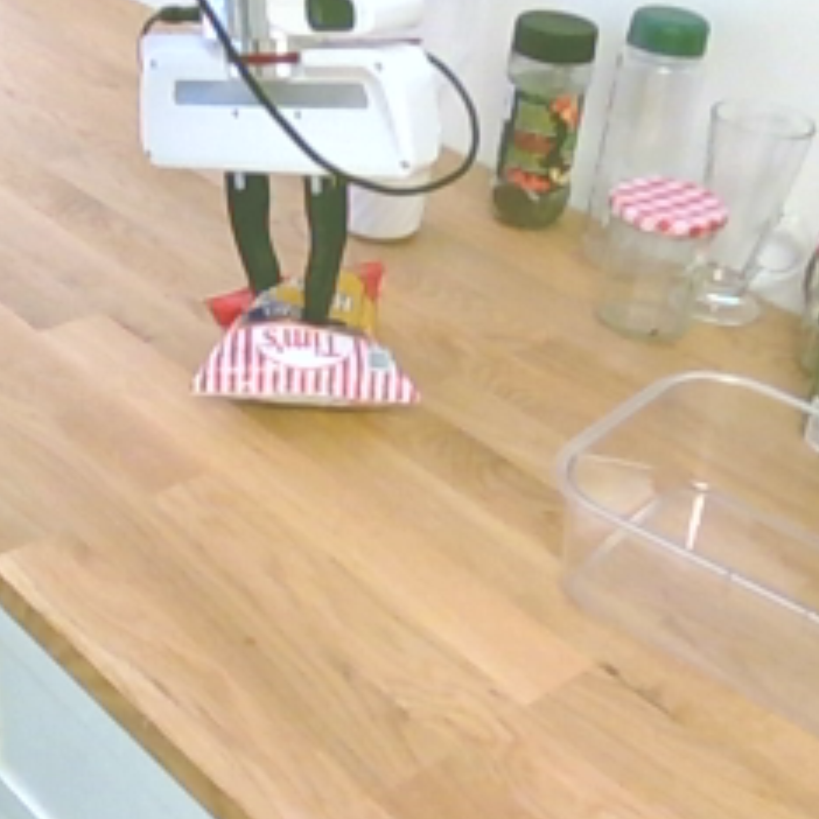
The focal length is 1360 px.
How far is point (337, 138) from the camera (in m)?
0.80
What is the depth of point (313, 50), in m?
0.78
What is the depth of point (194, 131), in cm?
85.0
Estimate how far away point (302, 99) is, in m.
0.81
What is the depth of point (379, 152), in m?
0.79
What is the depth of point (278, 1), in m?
0.76
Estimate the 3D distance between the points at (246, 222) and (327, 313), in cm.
7.7
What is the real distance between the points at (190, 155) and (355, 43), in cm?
14.7
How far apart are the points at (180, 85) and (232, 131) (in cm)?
4.7
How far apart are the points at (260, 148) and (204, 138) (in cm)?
4.3
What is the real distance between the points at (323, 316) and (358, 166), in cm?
10.3
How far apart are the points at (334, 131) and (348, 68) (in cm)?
3.7
